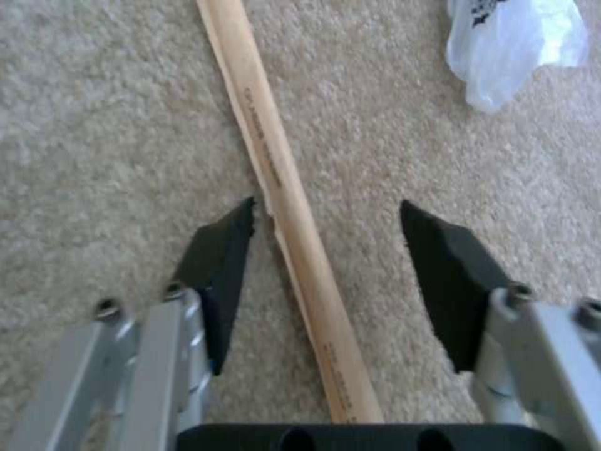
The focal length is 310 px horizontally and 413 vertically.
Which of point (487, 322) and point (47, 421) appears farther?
point (487, 322)

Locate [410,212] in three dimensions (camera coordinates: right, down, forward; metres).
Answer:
(0.047, -0.004, 0.130)

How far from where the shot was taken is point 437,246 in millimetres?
108

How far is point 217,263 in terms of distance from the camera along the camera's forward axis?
0.304ft

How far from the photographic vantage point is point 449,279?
101 millimetres

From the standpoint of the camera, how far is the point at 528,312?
0.072m

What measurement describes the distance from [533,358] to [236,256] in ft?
0.285

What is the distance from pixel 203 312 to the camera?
3.37 inches

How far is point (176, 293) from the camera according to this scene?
3.24 inches

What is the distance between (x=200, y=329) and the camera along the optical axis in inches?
3.32

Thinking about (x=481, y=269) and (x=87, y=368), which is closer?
(x=87, y=368)

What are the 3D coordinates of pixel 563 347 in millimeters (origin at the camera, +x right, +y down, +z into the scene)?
(56, 20, 65)

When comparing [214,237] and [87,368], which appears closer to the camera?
[87,368]

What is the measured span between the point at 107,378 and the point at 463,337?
0.323 feet

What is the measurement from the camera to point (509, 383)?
8.2cm

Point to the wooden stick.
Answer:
(282, 188)
